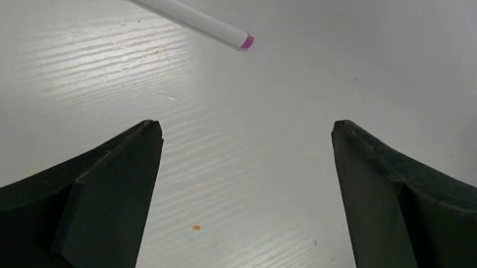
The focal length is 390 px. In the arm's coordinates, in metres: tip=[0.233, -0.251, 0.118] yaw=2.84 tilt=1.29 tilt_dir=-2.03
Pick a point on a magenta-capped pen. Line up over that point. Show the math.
Magenta-capped pen: pixel (164, 7)
Spot straight below the gripper: (169, 166)
Gap right in the picture ≈ -0.014 m
Gap up in the picture ≈ 0.107 m
Picture right, in the arm's axes = (cos(yaw), sin(yaw)) = (cos(2.84), sin(2.84)) = (-0.955, 0.297)
Picture up, in the arm's axes = (-sin(yaw), cos(yaw)) = (-0.297, -0.955)
Move = gap right × picture right + gap up × picture up = -0.014 × (-0.955, 0.297) + 0.107 × (-0.297, -0.955) = (-0.018, -0.106) m
Target = tip + move = (0.233, -0.251) + (-0.018, -0.106) = (0.215, -0.357) m
Distance to move = √((-0.018)² + (-0.106)²) = 0.108 m
Lined up already (within 0.02 m)? 0.108 ≥ 0.02, so no
